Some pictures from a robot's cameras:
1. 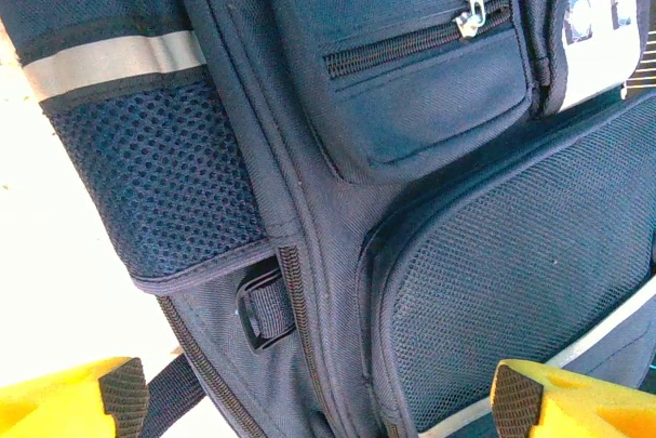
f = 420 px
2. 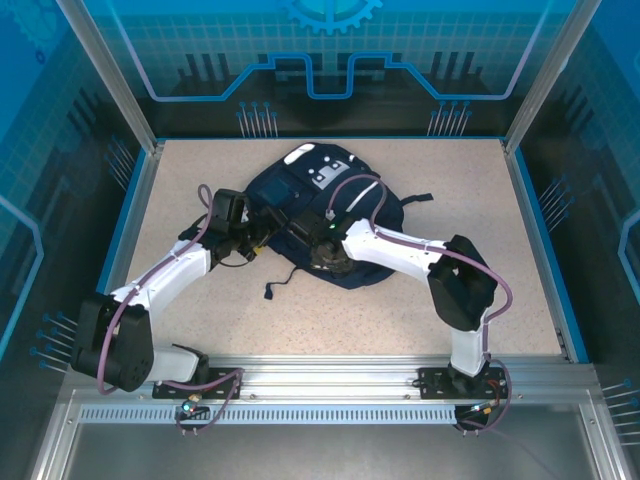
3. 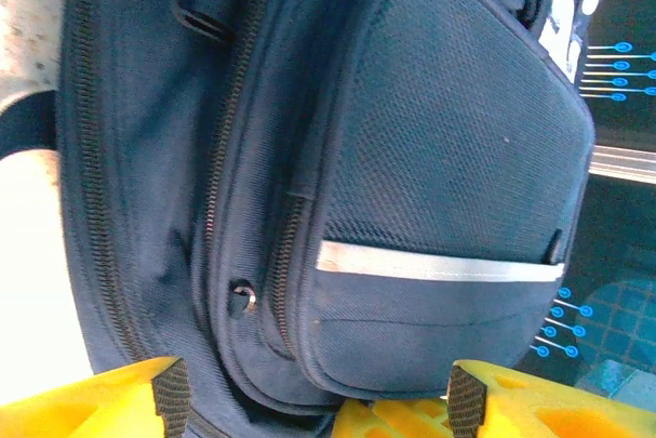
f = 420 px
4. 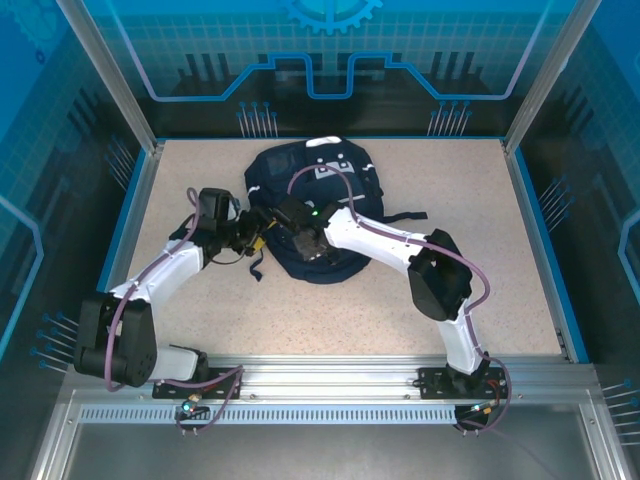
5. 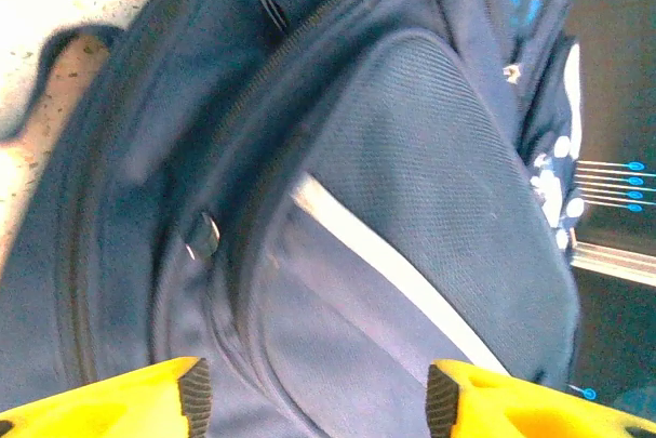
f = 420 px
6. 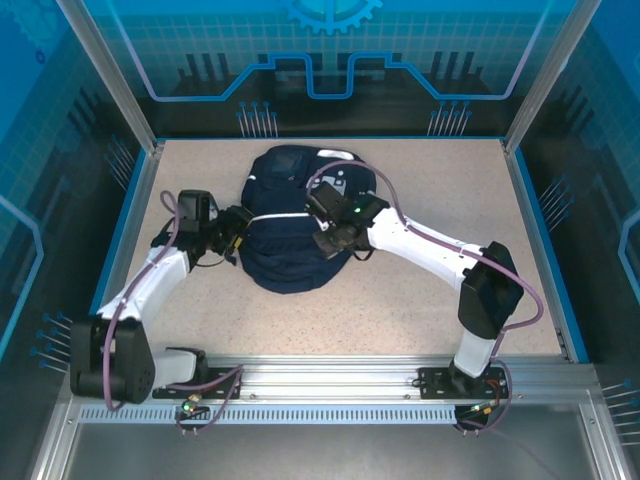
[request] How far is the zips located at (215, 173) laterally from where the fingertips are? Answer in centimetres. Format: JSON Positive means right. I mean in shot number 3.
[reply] {"right_cm": -3.3}
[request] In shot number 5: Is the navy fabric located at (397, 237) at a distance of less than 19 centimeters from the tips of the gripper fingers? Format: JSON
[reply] {"answer": true}
